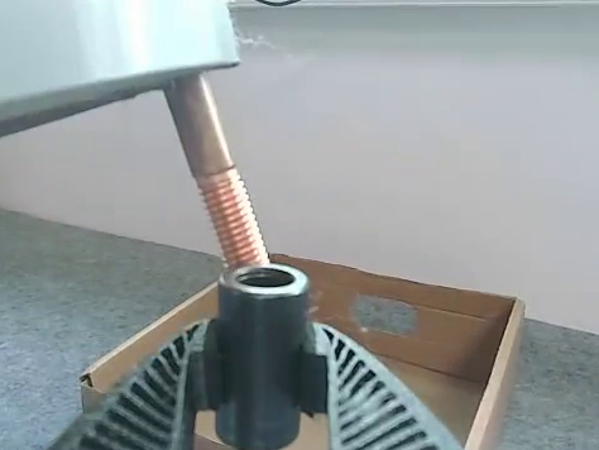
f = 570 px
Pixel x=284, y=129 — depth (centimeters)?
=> Looks like 50.2 centimeters.
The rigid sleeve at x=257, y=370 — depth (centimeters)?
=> Looks like 11.1 centimeters.
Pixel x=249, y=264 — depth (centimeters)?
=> Looks like 13.3 centimeters.
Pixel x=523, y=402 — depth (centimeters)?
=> Looks like 36.0 centimeters.
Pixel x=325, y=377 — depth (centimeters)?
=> Looks like 11.1 centimeters.
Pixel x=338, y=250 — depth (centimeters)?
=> Looks like 51.4 centimeters.
